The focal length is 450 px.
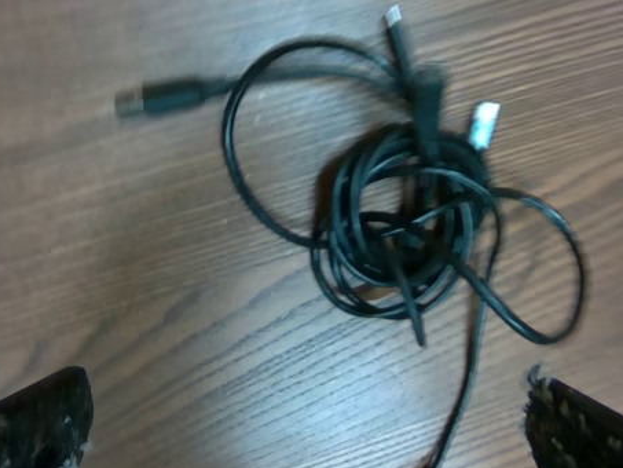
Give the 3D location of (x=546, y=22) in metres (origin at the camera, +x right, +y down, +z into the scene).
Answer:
(0.115, -0.104, 0.217)

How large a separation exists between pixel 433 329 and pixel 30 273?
20.8 centimetres

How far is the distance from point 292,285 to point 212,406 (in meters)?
0.080

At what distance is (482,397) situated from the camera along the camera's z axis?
0.853 ft

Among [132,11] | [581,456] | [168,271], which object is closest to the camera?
[581,456]

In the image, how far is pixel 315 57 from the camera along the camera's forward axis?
0.208 meters

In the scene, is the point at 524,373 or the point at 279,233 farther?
the point at 524,373

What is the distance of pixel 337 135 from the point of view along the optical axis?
0.713 ft

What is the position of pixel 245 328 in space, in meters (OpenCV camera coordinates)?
(-0.034, 0.049, 0.233)

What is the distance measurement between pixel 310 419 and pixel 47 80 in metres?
0.214

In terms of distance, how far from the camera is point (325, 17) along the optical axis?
0.205 metres

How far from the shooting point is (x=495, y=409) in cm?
26.3

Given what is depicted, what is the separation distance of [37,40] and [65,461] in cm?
18.1

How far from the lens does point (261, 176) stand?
217mm

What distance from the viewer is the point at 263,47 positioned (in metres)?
0.205

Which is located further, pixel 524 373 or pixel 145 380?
pixel 524 373

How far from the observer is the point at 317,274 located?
0.749 ft

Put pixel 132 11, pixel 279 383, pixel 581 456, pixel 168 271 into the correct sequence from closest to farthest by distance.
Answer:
pixel 581 456
pixel 132 11
pixel 168 271
pixel 279 383

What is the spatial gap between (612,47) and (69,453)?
27.8cm

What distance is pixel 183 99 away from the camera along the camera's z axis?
0.661 feet

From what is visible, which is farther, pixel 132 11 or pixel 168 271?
pixel 168 271

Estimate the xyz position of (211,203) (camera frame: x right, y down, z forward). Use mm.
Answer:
(-49, -15, 217)

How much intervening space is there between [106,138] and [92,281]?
0.229 feet
